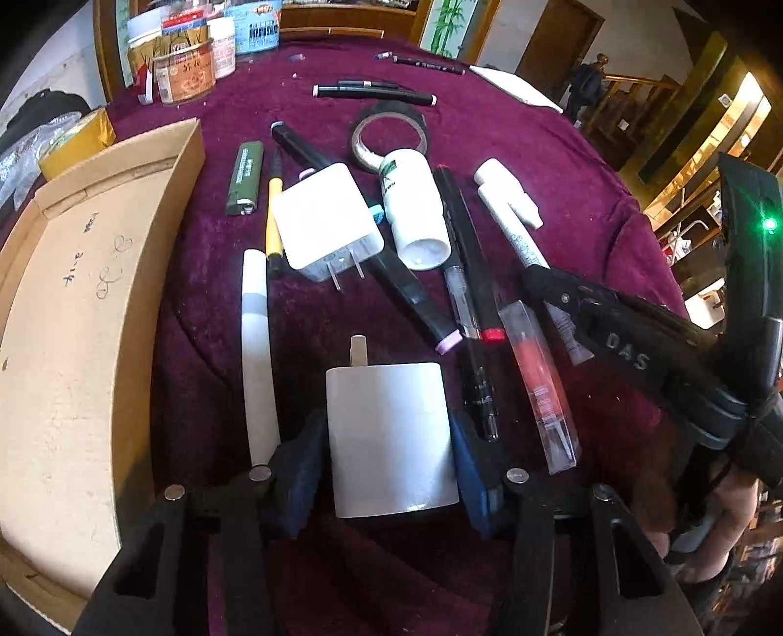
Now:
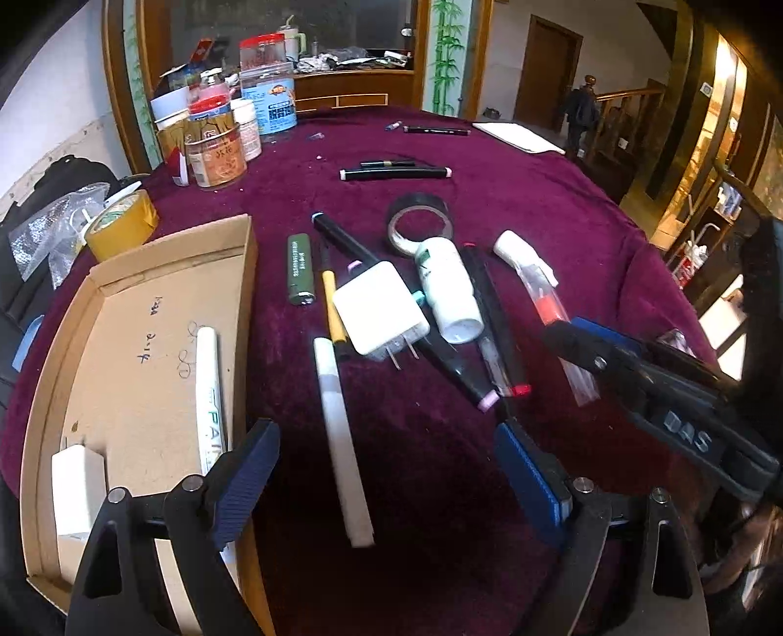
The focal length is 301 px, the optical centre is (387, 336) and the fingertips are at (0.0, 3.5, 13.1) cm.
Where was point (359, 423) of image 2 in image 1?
[284, 357]
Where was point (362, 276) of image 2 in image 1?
[310, 179]
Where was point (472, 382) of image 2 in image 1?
[430, 317]
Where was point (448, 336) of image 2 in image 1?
[407, 259]
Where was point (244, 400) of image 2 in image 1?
[155, 322]
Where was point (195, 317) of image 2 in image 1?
[124, 230]
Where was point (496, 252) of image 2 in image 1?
[477, 186]
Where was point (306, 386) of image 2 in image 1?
[229, 309]
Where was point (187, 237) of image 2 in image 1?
[129, 146]
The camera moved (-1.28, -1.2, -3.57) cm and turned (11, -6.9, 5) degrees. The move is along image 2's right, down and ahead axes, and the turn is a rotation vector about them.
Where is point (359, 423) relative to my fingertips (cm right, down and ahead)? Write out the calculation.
Same point in image 1: (284, 357)
Lens distortion: too large to triangulate
Depth ≈ 16.8 cm
Right of the camera = (x − centre x) × depth / focal length = (359 − 387) × 16.8 / 301 = -1.6 cm
Down from the camera = (y − centre y) × depth / focal length = (423 − 336) × 16.8 / 301 = 4.9 cm
From the fingertips = (right, down, depth) − fingertips = (-1.6, 4.9, 16.8) − (0.0, 3.5, 13.1) = (-1.6, 1.4, 3.7) cm
Would the fingertips close on that exact spot? no
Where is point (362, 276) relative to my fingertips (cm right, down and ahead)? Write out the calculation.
Same point in image 1: (310, 179)
Lens distortion: too large to triangulate
Depth ≈ 19.1 cm
Right of the camera = (x − centre x) × depth / focal length = (362 − 387) × 19.1 / 301 = -1.6 cm
Down from the camera = (y − centre y) × depth / focal length = (276 − 336) × 19.1 / 301 = -3.8 cm
From the fingertips = (right, down, depth) − fingertips = (-1.6, -3.8, 19.1) − (0.0, 3.5, 13.1) = (-1.6, -7.3, 6.0) cm
Would the fingertips close on that exact spot? no
